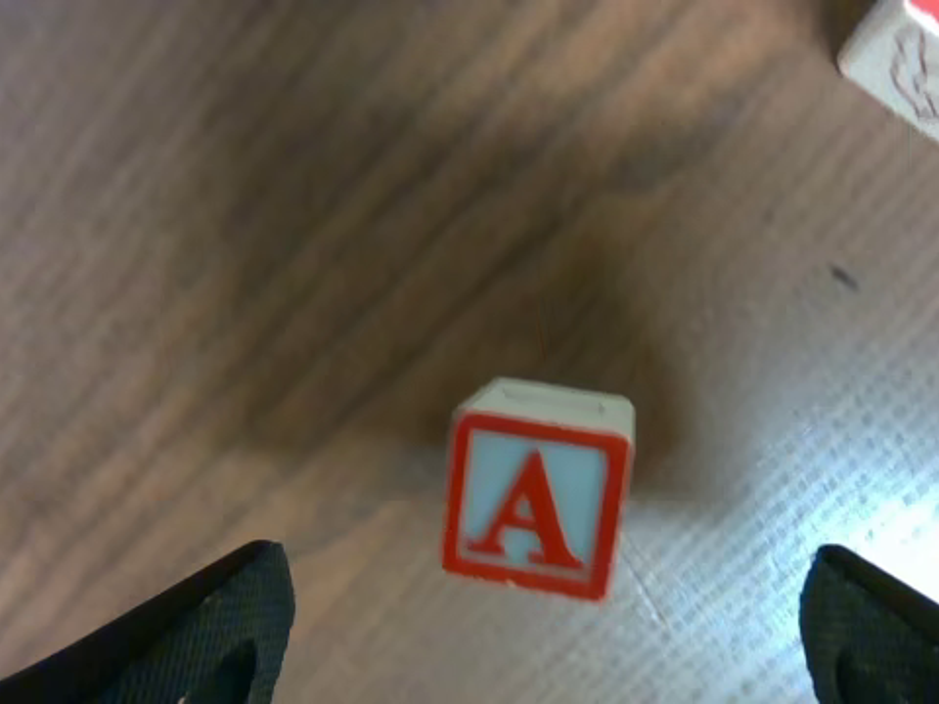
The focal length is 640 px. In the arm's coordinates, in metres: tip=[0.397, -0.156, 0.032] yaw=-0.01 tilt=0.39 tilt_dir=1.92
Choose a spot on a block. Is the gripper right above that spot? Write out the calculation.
Block: at (542, 437)
Spot straight below the gripper: (545, 548)
Error right in the picture ~ 0.000 m
Error up in the picture ~ 0.019 m
Picture right, in the arm's axes = (cos(yaw), sin(yaw)) = (cos(-0.01), sin(-0.01)) = (1.000, -0.010)
Picture up, in the arm's axes = (-sin(yaw), cos(yaw)) = (0.010, 1.000)
Move = error right * picture right + error up * picture up = 0.000 * (1.000, -0.010) + 0.019 * (0.010, 1.000) = (0.000, 0.019) m
New position = tip + move = (0.397, -0.156) + (0.000, 0.019) = (0.397, -0.137) m
Distance to move = sqrt(0.000**2 + 0.019**2) = 0.019 m
Lined up (within 0.02 m)? 0.019 < 0.02, so yes
